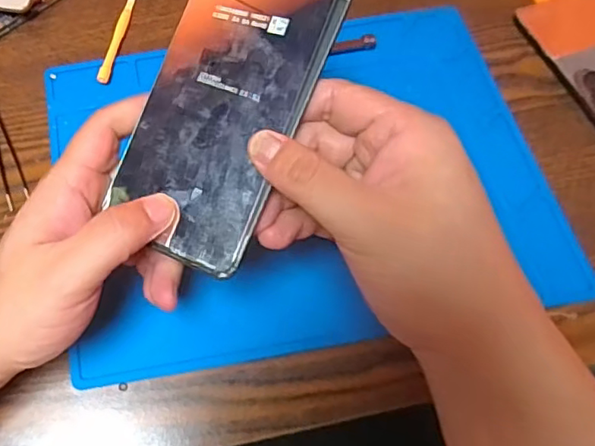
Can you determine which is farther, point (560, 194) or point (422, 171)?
point (560, 194)

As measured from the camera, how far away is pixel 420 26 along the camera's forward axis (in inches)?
17.85

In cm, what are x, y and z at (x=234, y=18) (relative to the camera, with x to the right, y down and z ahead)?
(-3.1, -10.0, 26.9)

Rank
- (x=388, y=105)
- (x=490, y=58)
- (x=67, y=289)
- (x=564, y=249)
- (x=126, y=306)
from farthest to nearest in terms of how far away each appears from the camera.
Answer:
1. (x=490, y=58)
2. (x=564, y=249)
3. (x=126, y=306)
4. (x=388, y=105)
5. (x=67, y=289)

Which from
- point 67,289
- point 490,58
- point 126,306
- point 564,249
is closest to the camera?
point 67,289

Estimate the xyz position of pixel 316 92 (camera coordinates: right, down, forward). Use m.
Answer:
(0.007, -0.061, 0.264)

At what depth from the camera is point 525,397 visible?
0.253 m

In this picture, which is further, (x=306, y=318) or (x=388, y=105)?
(x=306, y=318)

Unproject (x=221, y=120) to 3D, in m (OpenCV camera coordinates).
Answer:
(-0.036, -0.049, 0.263)

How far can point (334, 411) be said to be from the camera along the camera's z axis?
0.353 m

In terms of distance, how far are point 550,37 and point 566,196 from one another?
0.128 m

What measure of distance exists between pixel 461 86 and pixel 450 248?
0.790 ft

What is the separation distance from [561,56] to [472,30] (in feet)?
0.206

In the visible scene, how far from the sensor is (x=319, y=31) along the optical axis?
0.867ft

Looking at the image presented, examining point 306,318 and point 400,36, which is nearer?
point 306,318

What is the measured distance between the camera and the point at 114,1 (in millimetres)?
418

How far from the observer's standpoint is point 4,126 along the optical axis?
0.366 meters

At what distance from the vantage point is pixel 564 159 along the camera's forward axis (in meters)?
0.437

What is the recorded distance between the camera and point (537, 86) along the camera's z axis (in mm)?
452

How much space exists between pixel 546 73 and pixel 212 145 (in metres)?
0.299

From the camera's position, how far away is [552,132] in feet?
1.458

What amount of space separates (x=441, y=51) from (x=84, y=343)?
0.329 metres

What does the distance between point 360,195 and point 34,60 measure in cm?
29.4
